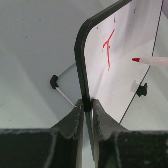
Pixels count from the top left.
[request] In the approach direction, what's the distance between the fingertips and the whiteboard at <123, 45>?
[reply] Close to 7 cm.
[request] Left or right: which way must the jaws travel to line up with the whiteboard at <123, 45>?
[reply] Right, as far as I can tell.
